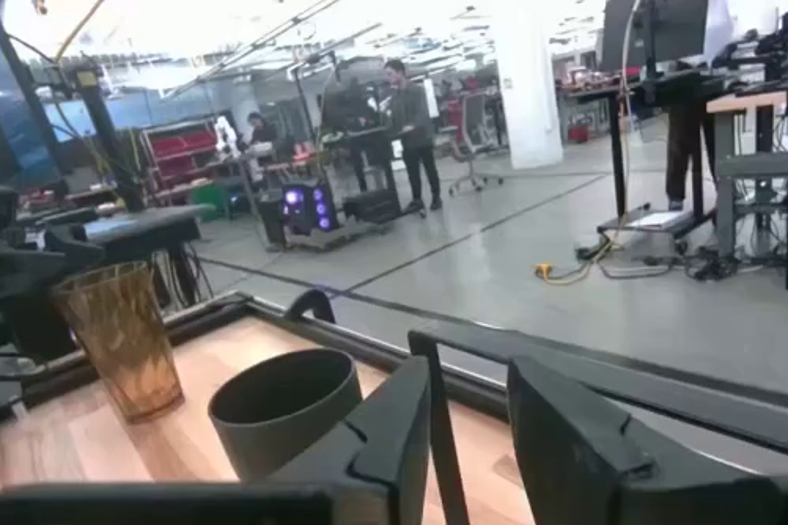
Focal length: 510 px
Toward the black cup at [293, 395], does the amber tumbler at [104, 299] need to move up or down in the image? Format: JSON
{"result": "down"}

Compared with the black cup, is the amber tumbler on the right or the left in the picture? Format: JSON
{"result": "left"}

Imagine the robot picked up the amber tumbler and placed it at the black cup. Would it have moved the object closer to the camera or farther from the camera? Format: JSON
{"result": "closer"}

